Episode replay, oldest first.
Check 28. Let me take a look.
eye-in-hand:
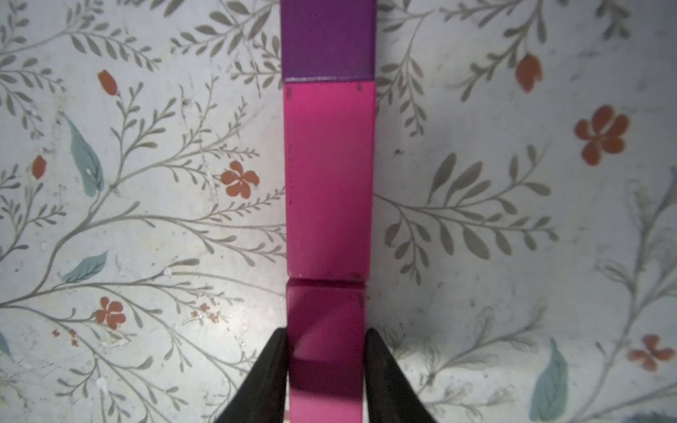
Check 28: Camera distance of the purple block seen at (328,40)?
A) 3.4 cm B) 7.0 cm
B
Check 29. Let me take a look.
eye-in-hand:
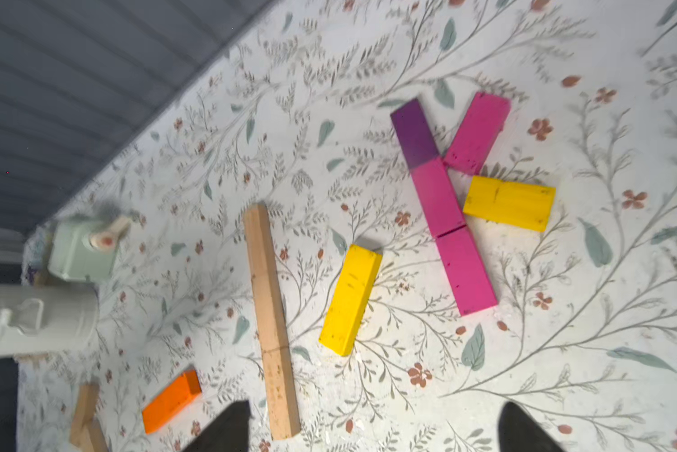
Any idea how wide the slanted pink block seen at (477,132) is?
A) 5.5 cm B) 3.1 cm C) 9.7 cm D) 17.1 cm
B
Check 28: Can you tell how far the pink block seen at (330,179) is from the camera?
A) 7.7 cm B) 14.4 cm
A
